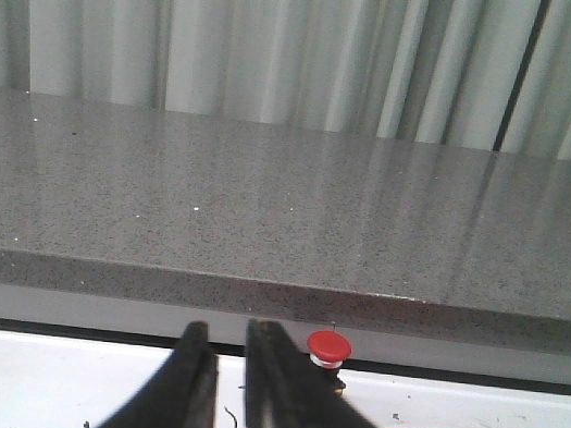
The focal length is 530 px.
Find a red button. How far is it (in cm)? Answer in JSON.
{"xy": [327, 345], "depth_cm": 46.9}
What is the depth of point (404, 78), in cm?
105.8
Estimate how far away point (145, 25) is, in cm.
105.7
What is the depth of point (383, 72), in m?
1.069
